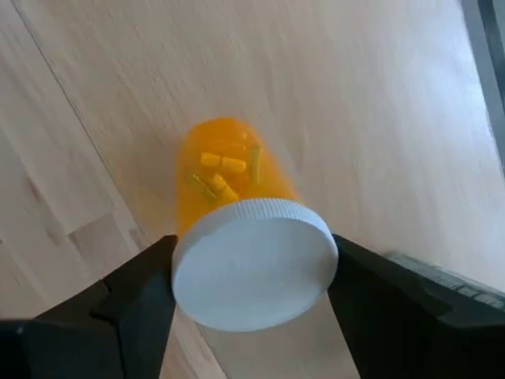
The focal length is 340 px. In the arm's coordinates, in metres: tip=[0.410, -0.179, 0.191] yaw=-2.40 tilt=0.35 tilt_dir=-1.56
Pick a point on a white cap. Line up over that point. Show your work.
White cap: at (255, 258)
Going straight down, the gripper lands at: (257, 247)
Gap right in the picture ~ -0.009 m
Gap up in the picture ~ 0.004 m
Picture right, in the arm's axes = (cos(yaw), sin(yaw)) = (cos(-2.40), sin(-2.40)) = (-0.737, -0.675)
Picture up, in the arm's axes = (-sin(yaw), cos(yaw)) = (0.675, -0.737)
Move = gap right * picture right + gap up * picture up = -0.009 * (-0.737, -0.675) + 0.004 * (0.675, -0.737) = (0.009, 0.003) m
New position = tip + move = (0.410, -0.179) + (0.009, 0.003) = (0.419, -0.176) m
Distance to move = sqrt(0.009**2 + 0.003**2) = 0.009 m
Lined up to begin with (within 0.02 m)? 0.009 < 0.02, so yes
